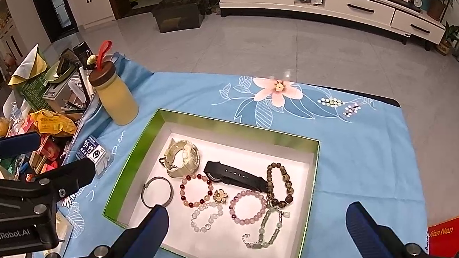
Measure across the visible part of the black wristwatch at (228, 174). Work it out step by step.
True span ≈ 10.2 cm
Endpoints: (204, 169), (267, 183)
Apparent span = sqrt((267 - 204)^2 + (183 - 169)^2) = 65 px
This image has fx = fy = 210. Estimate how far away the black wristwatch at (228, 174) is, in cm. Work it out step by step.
Distance from the camera = focal length * true span / apparent span = 210 * 10.2 / 65 = 33.0 cm
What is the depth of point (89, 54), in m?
0.362
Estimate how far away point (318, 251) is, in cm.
28.7
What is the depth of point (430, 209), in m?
0.755
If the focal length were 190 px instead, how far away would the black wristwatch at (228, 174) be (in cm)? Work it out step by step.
Distance from the camera = focal length * true span / apparent span = 190 * 10.2 / 65 = 29.8 cm
